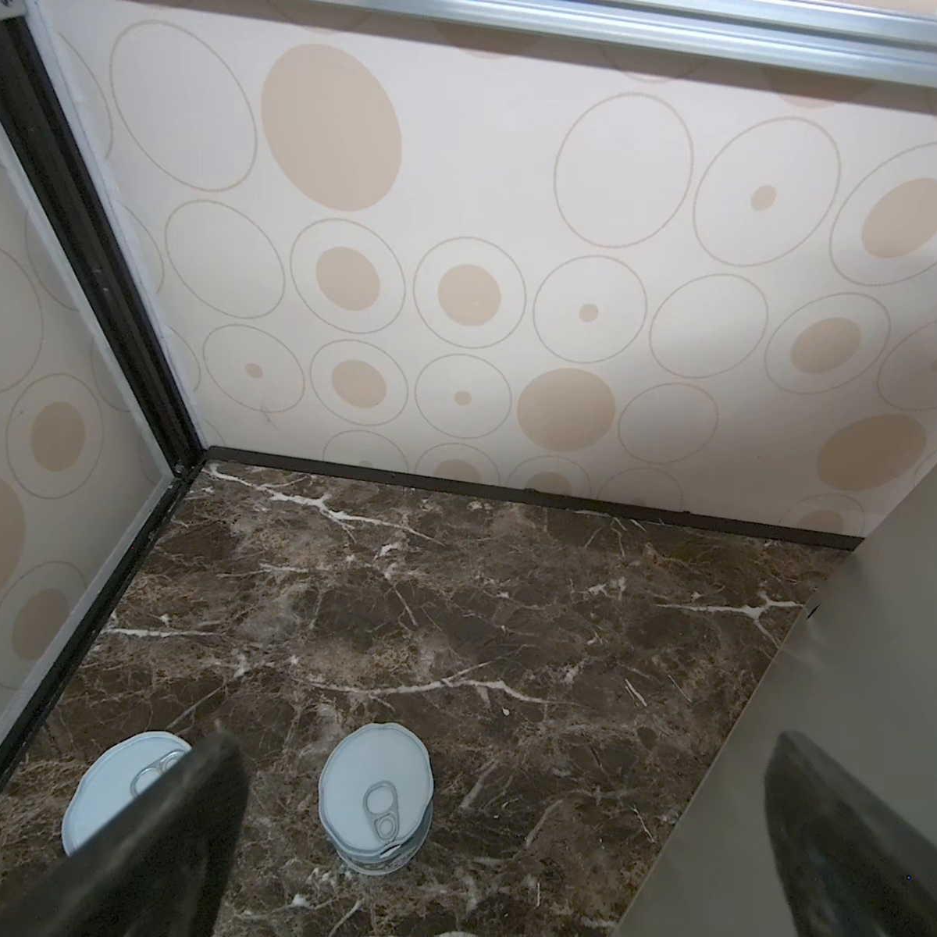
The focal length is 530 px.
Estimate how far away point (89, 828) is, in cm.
32.0
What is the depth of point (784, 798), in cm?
8.8
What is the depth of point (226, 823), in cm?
8.9
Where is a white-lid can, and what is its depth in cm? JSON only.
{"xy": [376, 785], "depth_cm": 34.9}
